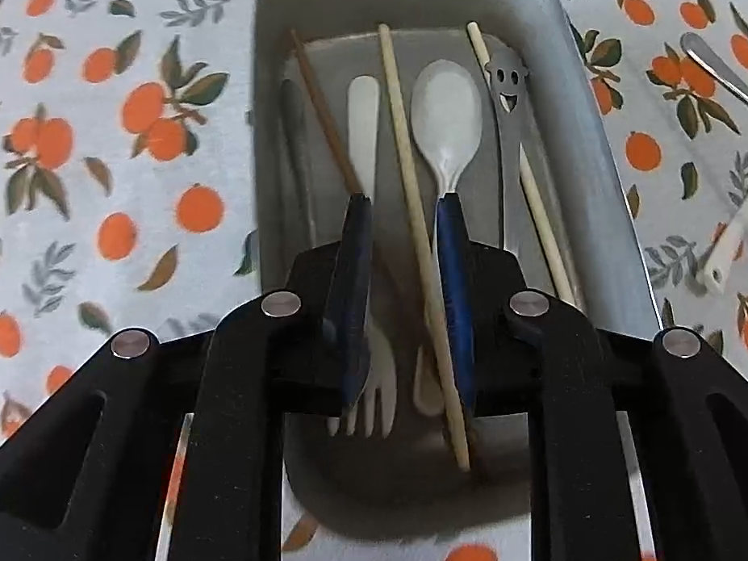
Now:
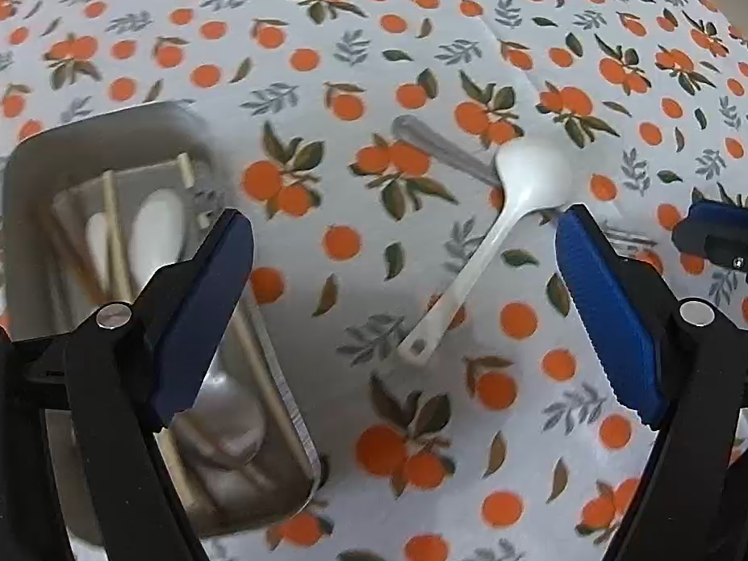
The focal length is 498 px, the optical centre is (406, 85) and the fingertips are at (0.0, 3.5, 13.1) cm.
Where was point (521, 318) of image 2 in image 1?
out of view
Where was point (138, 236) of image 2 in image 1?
[428, 111]
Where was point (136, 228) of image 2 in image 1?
[424, 101]
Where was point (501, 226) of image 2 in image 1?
out of view
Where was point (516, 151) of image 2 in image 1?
out of view
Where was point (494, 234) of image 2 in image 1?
out of view
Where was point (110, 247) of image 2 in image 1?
[389, 120]
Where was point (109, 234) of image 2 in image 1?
[386, 104]
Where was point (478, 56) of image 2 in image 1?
out of view
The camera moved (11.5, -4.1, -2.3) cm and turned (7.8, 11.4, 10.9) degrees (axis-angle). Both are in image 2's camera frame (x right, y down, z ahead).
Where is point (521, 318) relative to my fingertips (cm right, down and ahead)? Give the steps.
In image 1: out of view, so can't triangulate
Depth: about 24.6 cm
Right of the camera: about 6.3 cm
Down from the camera: about 12.7 cm
Offset = (right, down, depth) - fingertips = (6.3, 12.7, 24.6) - (0.0, 3.5, 13.1) = (6.3, 9.2, 11.5) cm
Between the fingers? no
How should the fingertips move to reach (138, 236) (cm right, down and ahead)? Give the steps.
In image 1: (428, 111)
Lens distortion: too large to triangulate
Depth: about 23.0 cm
Right of the camera: about -14.3 cm
Down from the camera: about 8.0 cm
Offset = (right, down, depth) - fingertips = (-14.3, 8.0, 23.0) - (0.0, 3.5, 13.1) = (-14.3, 4.5, 9.9) cm
Between the fingers? no
